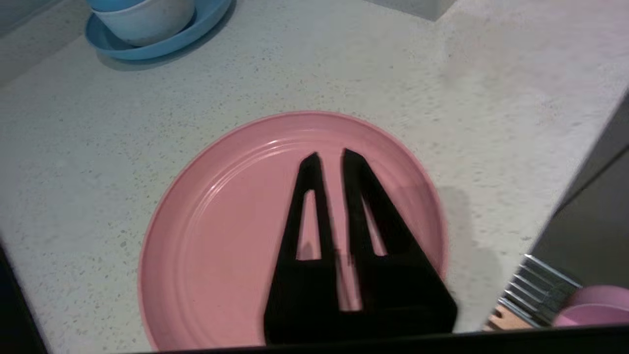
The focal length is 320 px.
Q: The wide matte pink plate at pixel (231,236) is how far from the camera?
a. 23.7 cm b. 12.4 cm
A: a. 23.7 cm
Q: Please estimate how far the speckled white table at pixel (492,99) lies from the wide matte pink plate at pixel (231,236).
a. 33.4 cm b. 23.5 cm c. 11.7 cm d. 16.6 cm
A: b. 23.5 cm
Q: Say which is more distant from the camera: the surface at (453,146) or the surface at (243,94).
a. the surface at (243,94) b. the surface at (453,146)
A: a. the surface at (243,94)
Q: How far apart are the surface at (218,257) and the surface at (227,46) in real space, point to point?
a. 48.5 cm b. 25.7 cm c. 91.7 cm
A: b. 25.7 cm
Q: Does the surface at (467,66) or the surface at (218,257) sit farther from the camera?
a. the surface at (218,257) b. the surface at (467,66)
A: b. the surface at (467,66)
